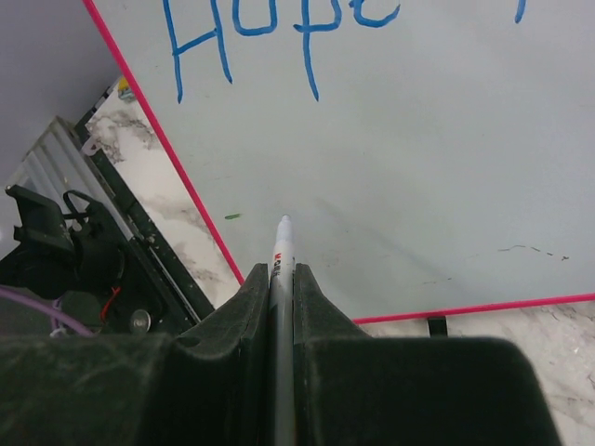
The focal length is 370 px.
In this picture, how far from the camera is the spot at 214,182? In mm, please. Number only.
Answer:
255
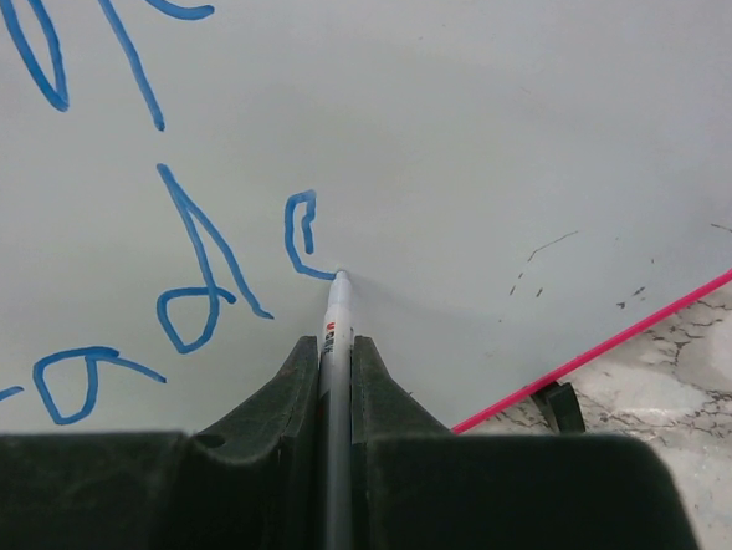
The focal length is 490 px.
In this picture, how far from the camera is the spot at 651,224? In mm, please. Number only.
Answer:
213
